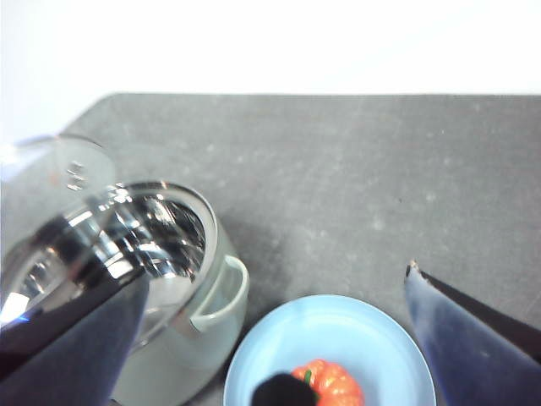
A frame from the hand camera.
The blue plate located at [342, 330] is to the right of the end effector, true?
Answer:
yes
Operator here: in the gripper camera, should I jog up or down to aim at the blue plate?
Answer:
down
What is the depth gap between the gripper fingertips and the blue plate, along the approach direction only? [millimeters] No need to be exact.
Answer:
227 millimeters
